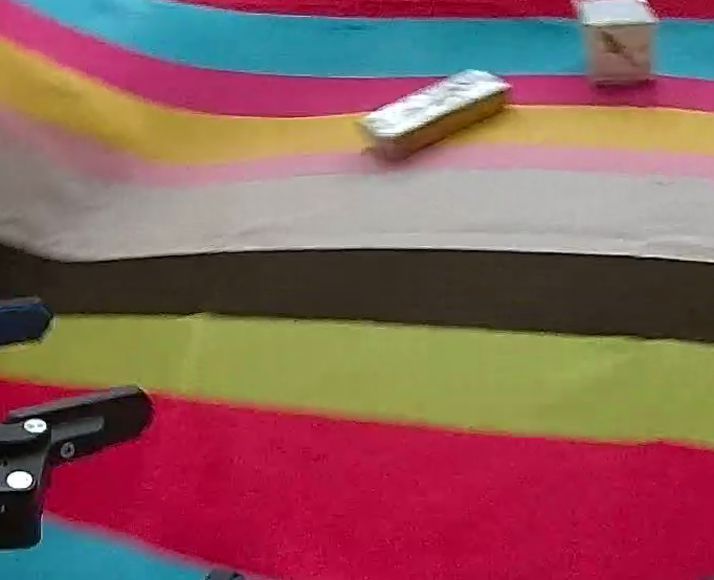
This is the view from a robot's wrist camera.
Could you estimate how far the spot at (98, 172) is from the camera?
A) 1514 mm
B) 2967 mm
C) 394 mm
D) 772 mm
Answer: C)
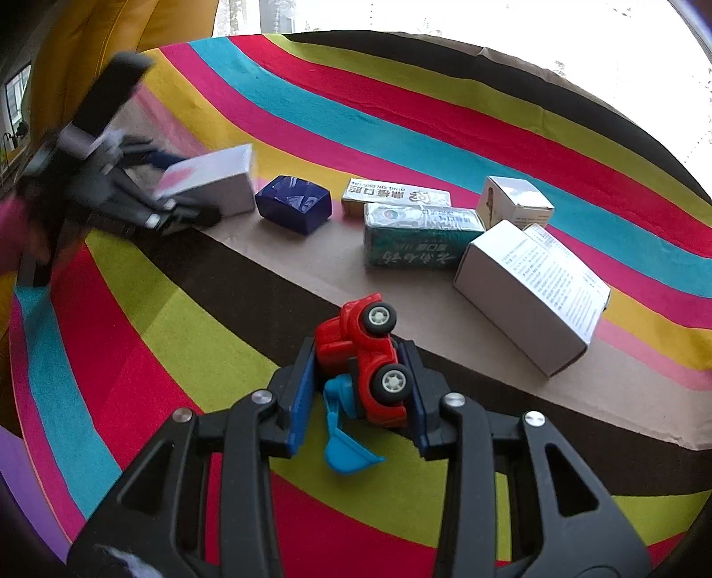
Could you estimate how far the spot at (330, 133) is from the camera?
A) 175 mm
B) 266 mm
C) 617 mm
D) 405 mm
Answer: B)
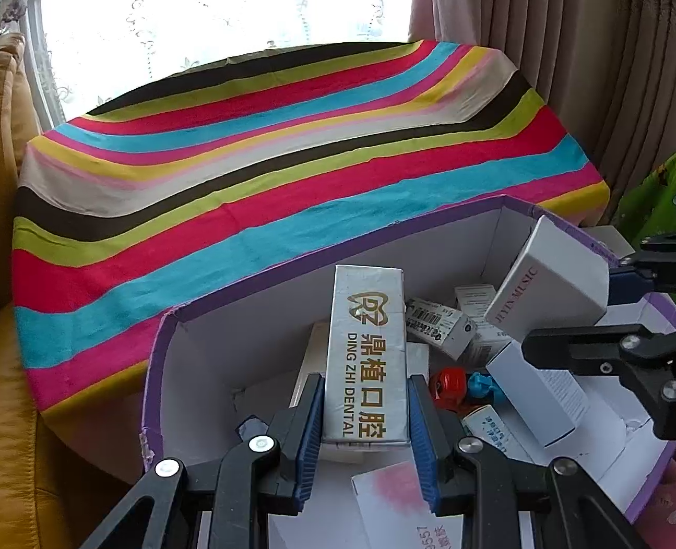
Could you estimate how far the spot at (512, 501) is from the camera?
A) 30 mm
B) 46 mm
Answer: B)
